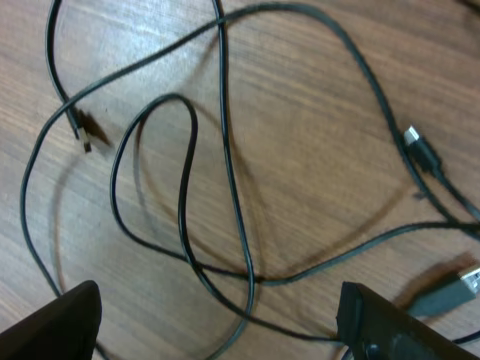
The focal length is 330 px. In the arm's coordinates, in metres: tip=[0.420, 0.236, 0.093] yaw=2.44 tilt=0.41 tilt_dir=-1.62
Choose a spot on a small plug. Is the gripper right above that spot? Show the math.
Small plug: pixel (455, 290)
Spot straight below the gripper: (269, 220)
Gap right in the picture ≈ 0.096 m
Gap up in the picture ≈ -0.028 m
Picture right, in the arm's axes = (cos(yaw), sin(yaw)) = (cos(2.44), sin(2.44)) = (-0.764, 0.645)
Picture up, in the arm's axes = (-sin(yaw), cos(yaw)) = (-0.645, -0.764)
Move = gap right × picture right + gap up × picture up = 0.096 × (-0.764, 0.645) + (-0.028) × (-0.645, -0.764) = (-0.055, 0.083) m
New position = tip + move = (0.420, 0.236) + (-0.055, 0.083) = (0.365, 0.319) m
Length of the move = √((-0.055)² + 0.083²) = 0.100 m
Lined up (within 0.02 m)? 0.100 ≥ 0.02, so no
